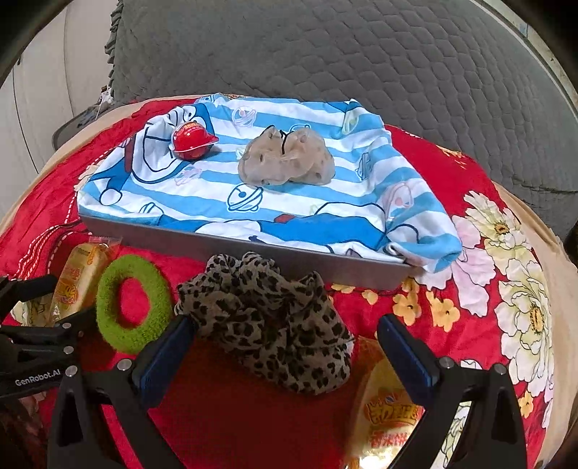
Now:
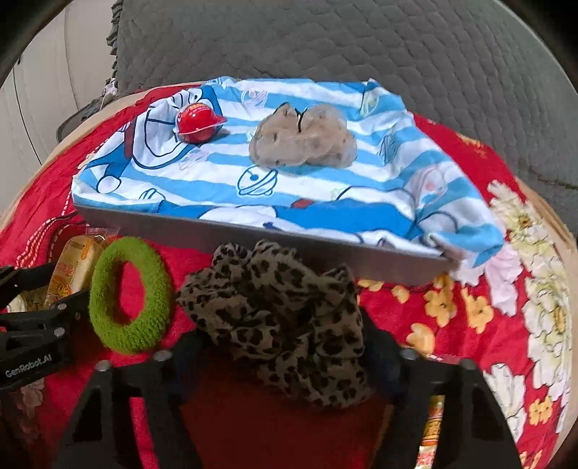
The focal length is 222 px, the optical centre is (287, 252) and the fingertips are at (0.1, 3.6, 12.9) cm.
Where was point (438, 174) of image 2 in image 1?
[406, 189]
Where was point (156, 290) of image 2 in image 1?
[158, 295]
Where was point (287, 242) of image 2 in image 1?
[268, 254]
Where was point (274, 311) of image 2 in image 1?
[259, 309]
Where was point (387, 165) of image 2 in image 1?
[363, 181]
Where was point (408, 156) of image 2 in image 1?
[381, 173]
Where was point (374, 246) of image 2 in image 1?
[342, 255]
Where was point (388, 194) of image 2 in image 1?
[362, 208]
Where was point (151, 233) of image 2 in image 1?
[152, 243]
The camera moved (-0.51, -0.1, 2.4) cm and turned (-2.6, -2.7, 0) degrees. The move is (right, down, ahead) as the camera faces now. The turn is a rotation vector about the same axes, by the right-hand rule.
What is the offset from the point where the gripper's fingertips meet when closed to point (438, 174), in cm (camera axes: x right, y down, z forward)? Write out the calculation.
Same point in image 1: (406, 189)
Lens distortion: too large to triangulate
Depth by eye ≈ 12.9 cm
Right of the camera ≈ 11.1 cm
Down from the camera ≈ -5.8 cm
Offset = (right, down, depth) - fingertips = (11.1, -5.8, 12.9) - (0.1, 3.6, 12.9) = (11.0, -9.4, 0.0) cm
Would closing now pinch that exact spot? no
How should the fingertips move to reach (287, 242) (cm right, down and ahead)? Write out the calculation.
Same point in image 1: (268, 254)
Lens distortion: small
Without the rotation = (268, 254) rotated by (2.6, 2.7, 0) degrees = (278, 244)
Shift in x = 278 - 287 = -9 px, too small to triangulate
Depth by eye ≈ 11.9 cm
Right of the camera = (x - centre x) · depth / focal length = (287 - 287) · 11.9 / 222 = 0.0 cm
Down from the camera = (y - centre y) · depth / focal length = (242 - 252) · 11.9 / 222 = -0.5 cm
Offset = (right, down, depth) - fingertips = (0.0, -0.5, 11.9) - (0.1, 3.6, 12.9) = (-0.1, -4.1, -1.0) cm
Would closing now pinch that exact spot? no
